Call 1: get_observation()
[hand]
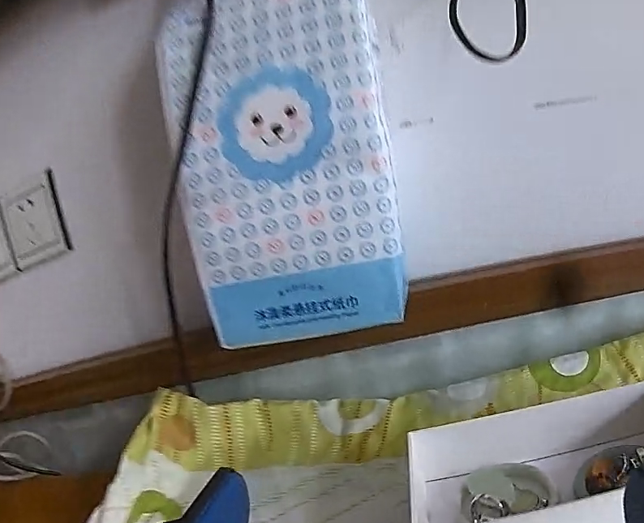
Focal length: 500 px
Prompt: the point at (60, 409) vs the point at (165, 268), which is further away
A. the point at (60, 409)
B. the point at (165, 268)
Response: A

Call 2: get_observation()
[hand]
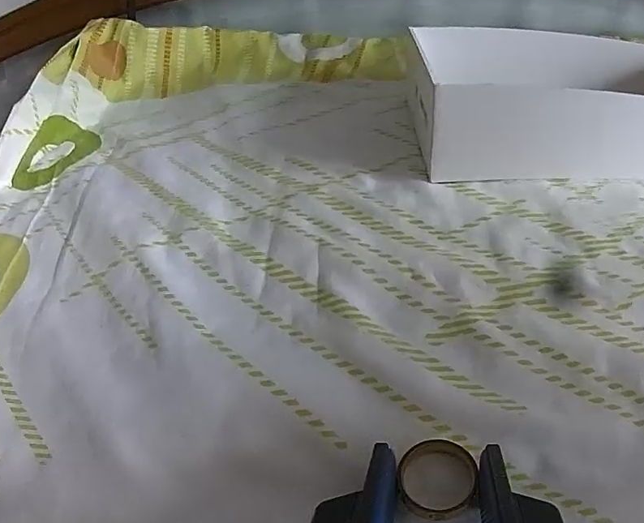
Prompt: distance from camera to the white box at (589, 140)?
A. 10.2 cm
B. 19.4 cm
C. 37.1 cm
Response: B

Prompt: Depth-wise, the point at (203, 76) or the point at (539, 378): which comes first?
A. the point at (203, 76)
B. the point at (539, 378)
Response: B

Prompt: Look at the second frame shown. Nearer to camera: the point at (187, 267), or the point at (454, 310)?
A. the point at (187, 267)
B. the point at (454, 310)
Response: B

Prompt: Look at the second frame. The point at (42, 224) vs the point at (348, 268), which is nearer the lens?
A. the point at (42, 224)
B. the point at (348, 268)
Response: B

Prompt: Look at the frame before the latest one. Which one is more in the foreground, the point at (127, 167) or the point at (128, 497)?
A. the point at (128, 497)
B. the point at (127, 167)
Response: A

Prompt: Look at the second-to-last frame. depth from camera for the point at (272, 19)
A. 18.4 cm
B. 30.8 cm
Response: B

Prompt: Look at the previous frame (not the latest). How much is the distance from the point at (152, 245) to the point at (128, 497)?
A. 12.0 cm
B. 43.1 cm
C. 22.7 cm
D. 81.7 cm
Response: C

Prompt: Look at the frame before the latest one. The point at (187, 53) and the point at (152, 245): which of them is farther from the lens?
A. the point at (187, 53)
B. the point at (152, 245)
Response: B

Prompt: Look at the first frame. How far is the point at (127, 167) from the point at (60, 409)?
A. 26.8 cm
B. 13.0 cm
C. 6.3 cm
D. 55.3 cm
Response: A

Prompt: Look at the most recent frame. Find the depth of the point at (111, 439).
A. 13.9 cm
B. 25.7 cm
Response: A

